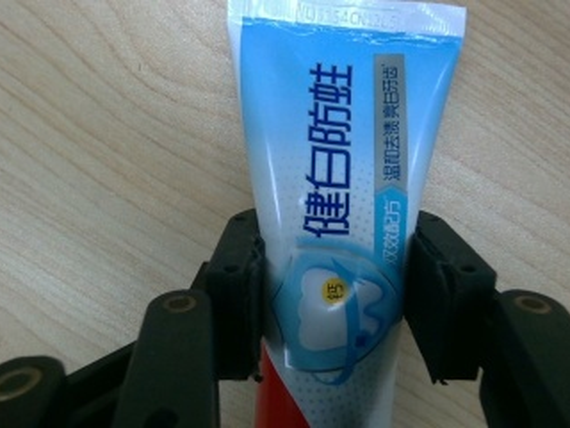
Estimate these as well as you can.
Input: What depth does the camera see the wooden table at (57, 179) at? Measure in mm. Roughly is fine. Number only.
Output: 113
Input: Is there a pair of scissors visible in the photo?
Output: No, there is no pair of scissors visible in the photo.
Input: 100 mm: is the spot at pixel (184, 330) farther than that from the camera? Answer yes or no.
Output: No.
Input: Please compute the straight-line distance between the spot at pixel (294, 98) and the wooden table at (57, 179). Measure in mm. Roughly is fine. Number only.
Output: 77
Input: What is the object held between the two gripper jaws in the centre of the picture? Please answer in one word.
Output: Toothpaste
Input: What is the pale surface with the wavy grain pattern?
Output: A wooden tabletop
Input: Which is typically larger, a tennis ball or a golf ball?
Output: A tennis ball
